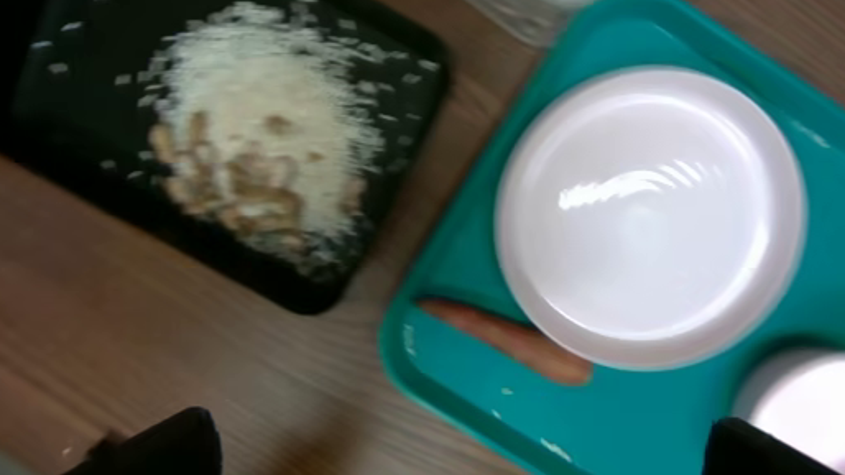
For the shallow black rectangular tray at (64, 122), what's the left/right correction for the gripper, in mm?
266 mm left

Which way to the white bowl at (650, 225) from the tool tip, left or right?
right

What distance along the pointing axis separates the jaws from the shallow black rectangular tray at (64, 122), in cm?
approx. 28.2 cm

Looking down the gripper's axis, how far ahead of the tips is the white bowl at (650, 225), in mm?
approx. 245 mm

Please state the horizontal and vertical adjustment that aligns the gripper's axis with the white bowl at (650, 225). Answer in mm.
120 mm right, 65 mm down

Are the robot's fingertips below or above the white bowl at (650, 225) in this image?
below

